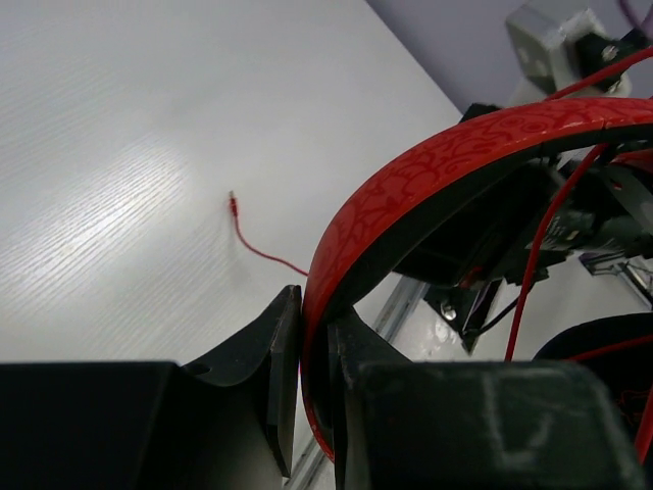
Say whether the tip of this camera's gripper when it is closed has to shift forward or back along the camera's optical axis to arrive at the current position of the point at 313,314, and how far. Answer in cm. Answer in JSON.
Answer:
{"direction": "back", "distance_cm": 4.0}

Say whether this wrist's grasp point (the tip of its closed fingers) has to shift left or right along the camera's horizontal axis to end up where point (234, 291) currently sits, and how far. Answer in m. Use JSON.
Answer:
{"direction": "left", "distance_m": 0.091}

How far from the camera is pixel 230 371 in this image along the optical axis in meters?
0.072

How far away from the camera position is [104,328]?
1.102 ft

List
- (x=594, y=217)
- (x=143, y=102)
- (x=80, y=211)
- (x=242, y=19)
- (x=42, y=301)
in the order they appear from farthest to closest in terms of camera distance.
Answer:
(x=242, y=19), (x=143, y=102), (x=80, y=211), (x=42, y=301), (x=594, y=217)

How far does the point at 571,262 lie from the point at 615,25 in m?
0.402

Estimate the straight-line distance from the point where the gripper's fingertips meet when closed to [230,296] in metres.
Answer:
0.271

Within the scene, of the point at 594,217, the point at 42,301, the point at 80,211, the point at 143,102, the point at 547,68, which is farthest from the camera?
the point at 143,102

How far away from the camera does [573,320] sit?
2.283 ft

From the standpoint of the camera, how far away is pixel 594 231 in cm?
24.4

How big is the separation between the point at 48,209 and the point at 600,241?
424mm

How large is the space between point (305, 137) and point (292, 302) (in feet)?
1.396

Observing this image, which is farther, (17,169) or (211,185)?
(211,185)

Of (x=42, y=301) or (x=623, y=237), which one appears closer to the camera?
(x=623, y=237)

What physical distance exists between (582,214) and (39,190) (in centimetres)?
41.6

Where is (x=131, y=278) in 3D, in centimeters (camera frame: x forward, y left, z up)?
(35.9, 17.9, -2.5)

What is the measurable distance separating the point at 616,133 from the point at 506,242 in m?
0.152

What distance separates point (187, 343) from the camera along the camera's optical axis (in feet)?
1.203

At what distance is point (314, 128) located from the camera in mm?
529

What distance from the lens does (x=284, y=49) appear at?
54.4cm

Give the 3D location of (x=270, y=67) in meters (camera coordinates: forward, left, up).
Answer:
(0.521, 0.077, 0.240)

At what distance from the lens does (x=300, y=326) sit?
120 millimetres

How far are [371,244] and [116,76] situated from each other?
0.426 metres

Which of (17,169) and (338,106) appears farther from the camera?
(338,106)

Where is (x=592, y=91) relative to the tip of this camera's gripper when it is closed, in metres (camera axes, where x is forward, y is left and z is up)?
(0.038, -0.131, 0.092)

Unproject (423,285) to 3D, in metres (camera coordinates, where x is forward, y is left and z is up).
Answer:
(0.535, -0.127, -0.046)

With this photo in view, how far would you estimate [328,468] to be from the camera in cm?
39.7
